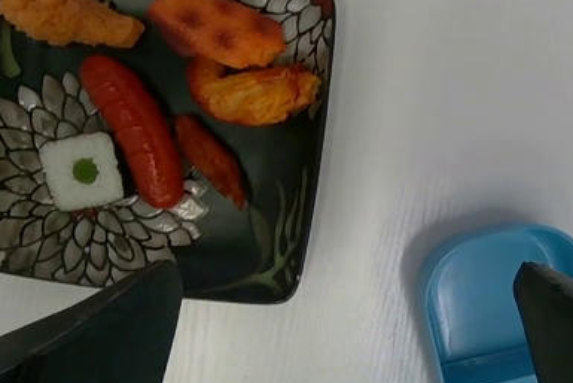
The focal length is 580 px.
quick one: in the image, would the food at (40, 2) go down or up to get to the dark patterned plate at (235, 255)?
Down
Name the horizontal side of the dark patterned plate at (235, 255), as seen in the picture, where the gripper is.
Right
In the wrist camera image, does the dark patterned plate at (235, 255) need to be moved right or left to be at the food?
Left
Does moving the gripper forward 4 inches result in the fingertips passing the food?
Nope
